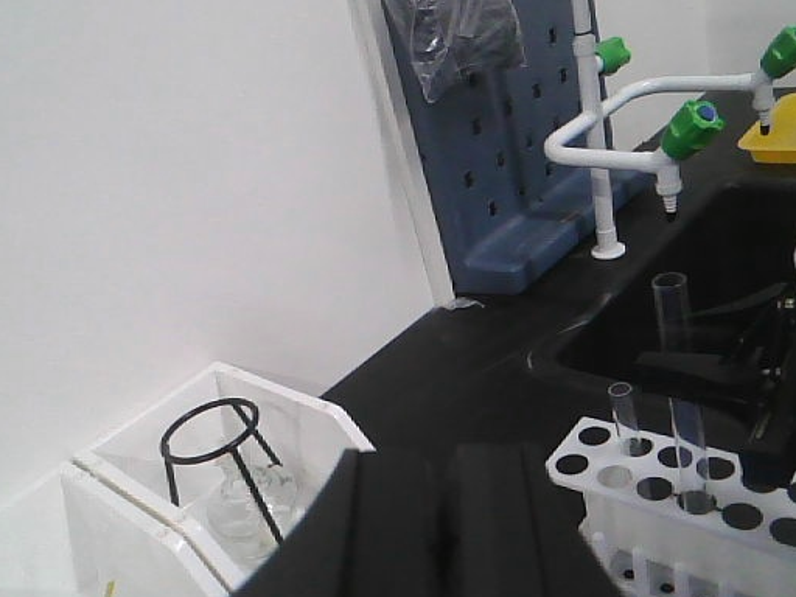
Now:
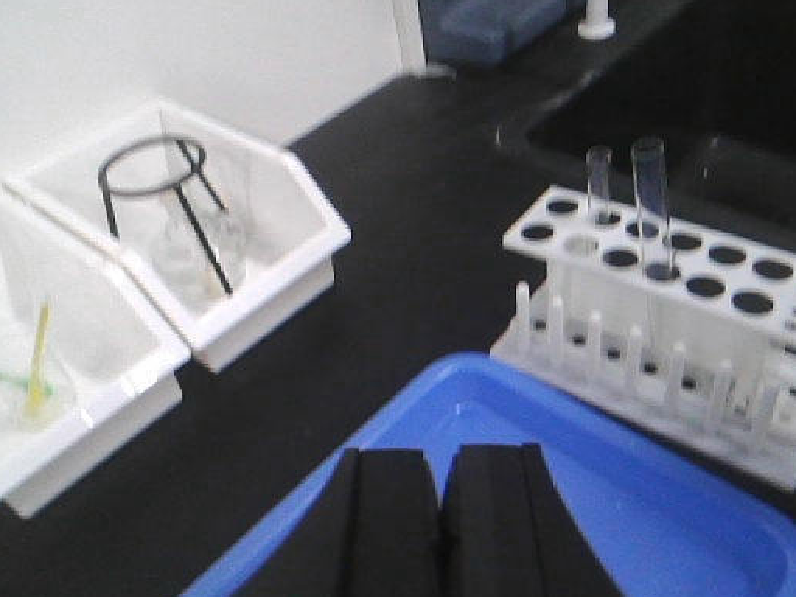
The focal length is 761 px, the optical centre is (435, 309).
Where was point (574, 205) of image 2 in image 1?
[605, 434]
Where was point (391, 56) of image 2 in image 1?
[422, 296]
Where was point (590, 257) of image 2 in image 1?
[625, 489]
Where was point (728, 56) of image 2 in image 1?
[739, 260]
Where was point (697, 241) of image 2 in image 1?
[729, 466]
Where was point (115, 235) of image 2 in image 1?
[176, 503]
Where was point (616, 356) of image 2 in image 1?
[669, 591]
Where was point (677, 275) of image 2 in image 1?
[713, 505]
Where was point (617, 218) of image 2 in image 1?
[649, 445]
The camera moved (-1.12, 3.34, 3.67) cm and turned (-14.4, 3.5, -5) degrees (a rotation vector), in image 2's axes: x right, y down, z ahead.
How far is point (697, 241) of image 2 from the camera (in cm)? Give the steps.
In image 1: (729, 466)
Lens distortion: small
Corrected for the turn = (729, 466) rotated by (14.4, -3.5, 5) degrees = (665, 293)
Parallax in y = 293 − 241 = 52 px
Pixels from centre = 293 − 309 = -16 px
Depth = (focal length × move down − pixels from centre × move ahead) ÷ parallax = (761 × 3.34 − (-16) × 3.67) ÷ 52 = (2541.74 − (-58.72)) ÷ 52 = 2600.46 ÷ 52 = 50.0 cm
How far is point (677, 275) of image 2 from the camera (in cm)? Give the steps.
In image 1: (713, 505)
Lens distortion: small
Corrected for the turn = (713, 505) rotated by (14.4, -3.5, 5) degrees = (644, 328)
Parallax in y = 328 − 275 = 53 px
Pixels from centre = 328 − 309 = 19 px
Depth = (focal length × move down − pixels from centre × move ahead) ÷ parallax = (761 × 3.34 − 19 × 3.67) ÷ 53 = (2541.74 − 69.73) ÷ 53 = 2472.01 ÷ 53 = 46.6 cm
